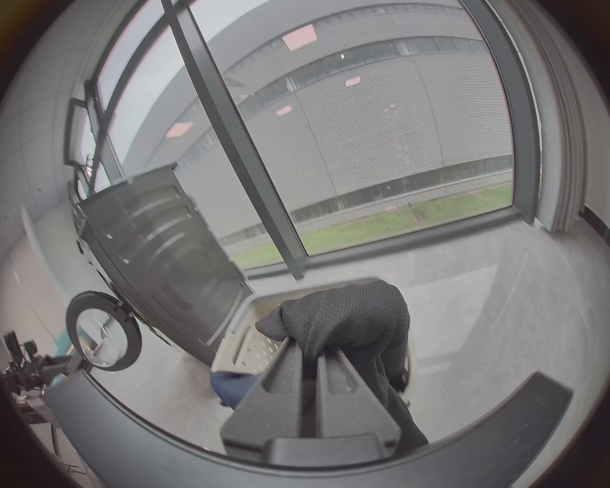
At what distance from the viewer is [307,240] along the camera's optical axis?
1.048 metres

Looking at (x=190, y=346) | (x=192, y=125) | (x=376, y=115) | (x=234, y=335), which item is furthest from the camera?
(x=192, y=125)

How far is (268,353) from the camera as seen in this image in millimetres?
424

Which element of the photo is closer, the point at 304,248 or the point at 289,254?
the point at 289,254

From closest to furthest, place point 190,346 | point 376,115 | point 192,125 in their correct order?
1. point 190,346
2. point 376,115
3. point 192,125

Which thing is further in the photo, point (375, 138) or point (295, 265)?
point (295, 265)

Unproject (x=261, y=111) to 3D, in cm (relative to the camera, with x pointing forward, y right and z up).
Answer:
(67.1, -21.7, 65.7)

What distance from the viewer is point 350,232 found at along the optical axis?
0.954m

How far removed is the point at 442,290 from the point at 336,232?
0.632 meters

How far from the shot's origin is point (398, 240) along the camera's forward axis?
0.846 m

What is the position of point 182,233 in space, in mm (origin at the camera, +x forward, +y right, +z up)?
(498, -432, 33)

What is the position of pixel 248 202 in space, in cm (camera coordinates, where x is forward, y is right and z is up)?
(96.8, -34.6, 25.4)

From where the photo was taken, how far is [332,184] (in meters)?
0.821

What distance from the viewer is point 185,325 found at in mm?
424

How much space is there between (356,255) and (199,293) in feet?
2.595

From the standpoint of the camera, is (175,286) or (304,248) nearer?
(175,286)

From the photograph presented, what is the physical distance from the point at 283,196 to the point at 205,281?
1.986ft

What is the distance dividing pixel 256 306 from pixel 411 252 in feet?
2.661

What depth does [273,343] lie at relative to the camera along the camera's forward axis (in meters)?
0.455

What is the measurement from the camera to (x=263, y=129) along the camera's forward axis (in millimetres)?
724

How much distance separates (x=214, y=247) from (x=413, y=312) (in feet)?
2.702

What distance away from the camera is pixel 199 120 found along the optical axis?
70.0cm

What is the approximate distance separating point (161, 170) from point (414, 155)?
1.074 m
